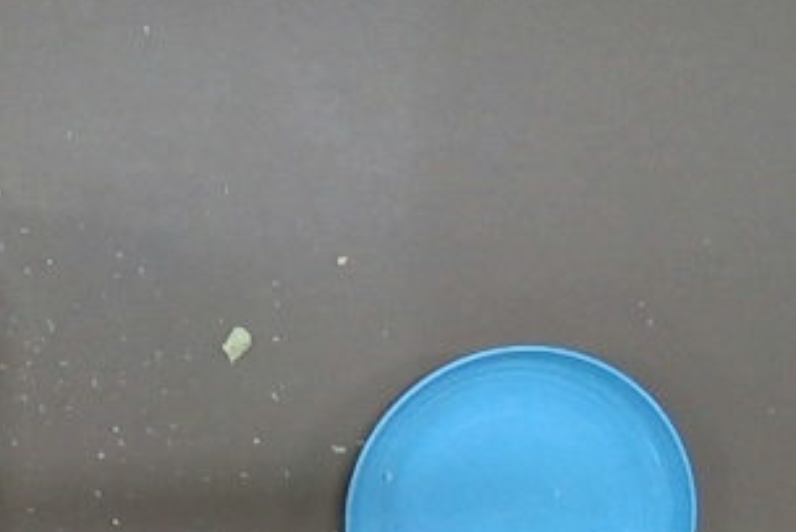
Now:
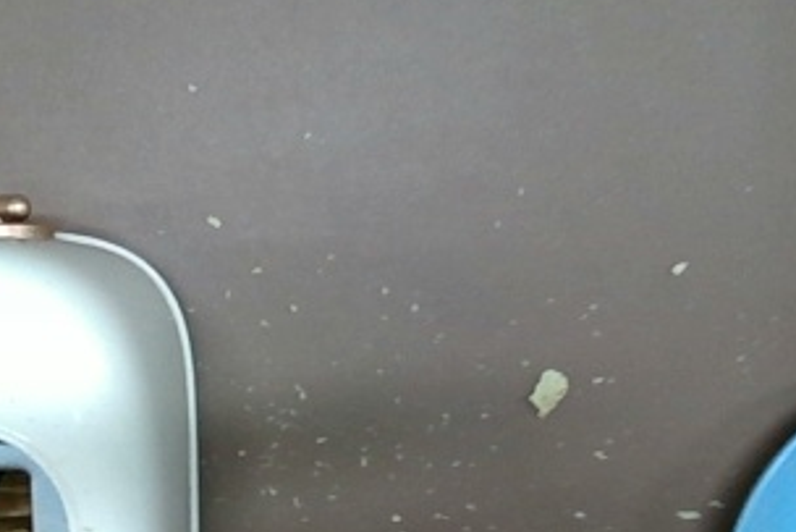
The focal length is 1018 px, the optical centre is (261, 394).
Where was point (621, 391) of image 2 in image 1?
[293, 350]
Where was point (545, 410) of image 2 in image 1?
[234, 357]
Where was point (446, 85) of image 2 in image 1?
[176, 107]
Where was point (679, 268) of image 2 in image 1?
[342, 261]
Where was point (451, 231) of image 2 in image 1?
[172, 216]
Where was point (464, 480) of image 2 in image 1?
[170, 405]
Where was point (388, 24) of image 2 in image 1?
[136, 58]
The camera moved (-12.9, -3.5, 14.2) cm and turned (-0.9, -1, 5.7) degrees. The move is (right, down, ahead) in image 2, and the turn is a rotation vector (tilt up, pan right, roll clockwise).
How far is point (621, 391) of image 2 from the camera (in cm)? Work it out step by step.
Same point in image 1: (293, 350)
Lens distortion: small
Corrected for the turn = (293, 350) rotated by (0.9, 1, -5.7) degrees = (305, 330)
Parallax in x = 305 - 621 = -316 px
Pixels from centre = 305 - 261 = 44 px
Depth = (focal length * move right - pixels from centre * move ahead) / parallax = (1018 * (-12.9) - 44 * 14.2) / (-316) = (-13132.2 - 624.8) / (-316) = -13757 / (-316) = 43.5 cm
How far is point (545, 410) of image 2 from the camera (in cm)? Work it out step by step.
Same point in image 1: (234, 357)
Lens distortion: small
Corrected for the turn = (234, 357) rotated by (0.9, 1, -5.7) degrees = (247, 343)
Parallax in x = 247 - 545 = -298 px
Pixels from centre = 247 - 261 = -14 px
Depth = (focal length * move right - pixels from centre * move ahead) / parallax = (1018 * (-12.9) - (-14) * 14.2) / (-298) = (-13132.2 - (-198.8)) / (-298) = -12933.4 / (-298) = 43.4 cm
